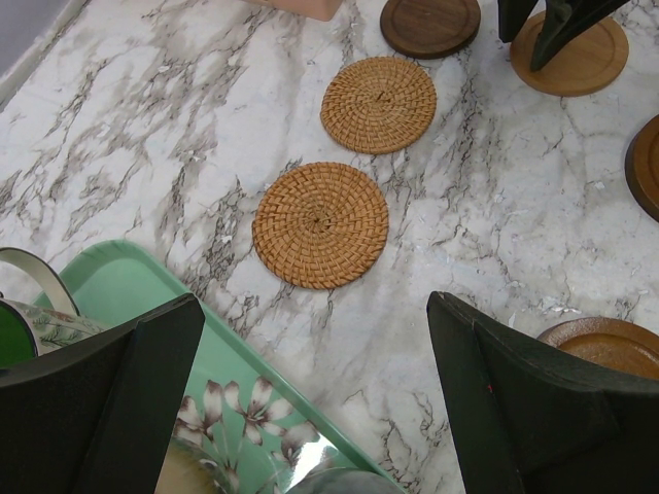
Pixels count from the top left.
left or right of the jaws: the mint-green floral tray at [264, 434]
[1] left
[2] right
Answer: [1]
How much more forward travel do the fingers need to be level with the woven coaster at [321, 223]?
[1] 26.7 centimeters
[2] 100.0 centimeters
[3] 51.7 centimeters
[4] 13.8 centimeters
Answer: [4]
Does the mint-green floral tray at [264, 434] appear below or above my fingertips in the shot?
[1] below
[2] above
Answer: [1]
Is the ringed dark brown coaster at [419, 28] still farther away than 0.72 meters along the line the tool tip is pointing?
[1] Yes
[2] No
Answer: [2]
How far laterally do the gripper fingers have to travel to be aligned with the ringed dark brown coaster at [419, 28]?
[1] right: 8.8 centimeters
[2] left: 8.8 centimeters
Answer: [1]
